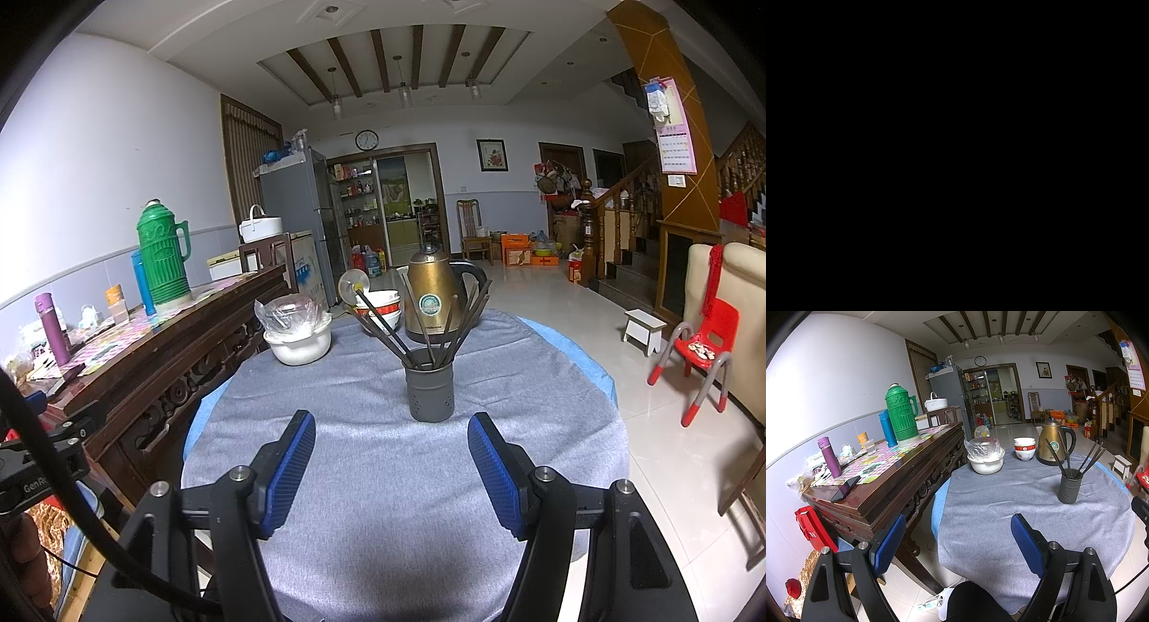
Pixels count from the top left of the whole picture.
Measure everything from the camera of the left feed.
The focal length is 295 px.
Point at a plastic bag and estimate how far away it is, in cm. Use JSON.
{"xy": [290, 317], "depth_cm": 65.4}
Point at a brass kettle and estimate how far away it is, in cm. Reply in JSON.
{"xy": [434, 299], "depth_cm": 66.6}
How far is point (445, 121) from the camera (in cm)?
373.9
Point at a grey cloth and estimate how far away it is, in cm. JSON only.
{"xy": [383, 503], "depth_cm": 32.3}
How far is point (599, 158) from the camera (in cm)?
355.7
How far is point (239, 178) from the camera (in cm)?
234.0
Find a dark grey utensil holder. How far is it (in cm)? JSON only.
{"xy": [429, 392], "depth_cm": 42.4}
